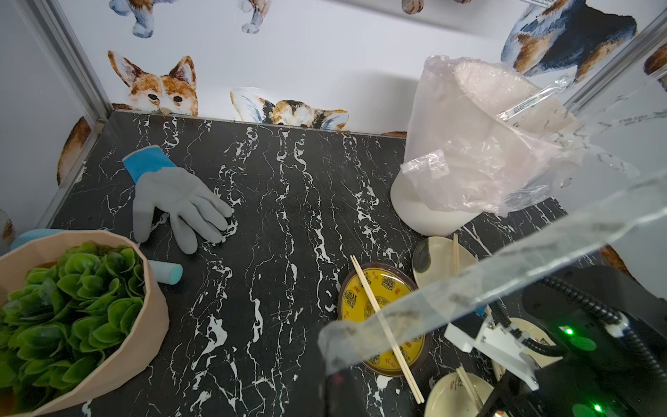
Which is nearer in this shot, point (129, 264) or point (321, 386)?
point (321, 386)

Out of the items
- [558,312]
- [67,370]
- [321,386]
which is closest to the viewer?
[321,386]

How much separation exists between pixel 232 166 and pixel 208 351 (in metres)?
0.415

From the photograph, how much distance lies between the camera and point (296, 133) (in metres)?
0.557

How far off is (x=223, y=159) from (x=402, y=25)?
44.3 centimetres

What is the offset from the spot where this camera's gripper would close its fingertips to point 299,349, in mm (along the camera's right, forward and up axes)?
(-35, 219, -133)

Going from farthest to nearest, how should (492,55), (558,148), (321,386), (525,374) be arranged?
1. (492,55)
2. (558,148)
3. (525,374)
4. (321,386)

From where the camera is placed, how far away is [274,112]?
0.576 m

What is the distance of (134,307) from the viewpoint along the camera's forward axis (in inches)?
8.25

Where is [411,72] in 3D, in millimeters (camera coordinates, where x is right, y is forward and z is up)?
(202, 553, 292)

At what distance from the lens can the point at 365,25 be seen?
0.468 metres

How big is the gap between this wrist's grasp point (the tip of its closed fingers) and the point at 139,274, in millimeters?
220

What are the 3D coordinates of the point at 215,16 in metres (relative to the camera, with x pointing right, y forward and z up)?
(-0.198, 0.415, 0.312)

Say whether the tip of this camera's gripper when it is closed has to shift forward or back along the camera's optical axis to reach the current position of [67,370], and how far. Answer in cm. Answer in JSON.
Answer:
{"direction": "forward", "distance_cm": 7.9}

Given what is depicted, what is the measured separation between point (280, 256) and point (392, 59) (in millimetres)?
468

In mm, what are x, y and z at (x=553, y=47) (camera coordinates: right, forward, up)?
(539, 551, 346)

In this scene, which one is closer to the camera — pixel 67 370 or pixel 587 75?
pixel 67 370

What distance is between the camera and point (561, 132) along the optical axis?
0.896 ft

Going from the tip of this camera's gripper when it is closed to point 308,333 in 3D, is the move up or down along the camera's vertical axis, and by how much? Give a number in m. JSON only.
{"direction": "down", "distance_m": 0.120}

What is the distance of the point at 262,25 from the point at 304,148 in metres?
0.230

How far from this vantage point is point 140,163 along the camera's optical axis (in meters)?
0.397

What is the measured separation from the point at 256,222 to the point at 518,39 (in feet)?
2.245

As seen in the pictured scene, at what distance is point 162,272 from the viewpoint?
0.982ft

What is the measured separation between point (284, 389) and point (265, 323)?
76 mm

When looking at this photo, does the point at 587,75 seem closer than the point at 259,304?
No

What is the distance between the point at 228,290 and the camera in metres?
0.335

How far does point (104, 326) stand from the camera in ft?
0.633
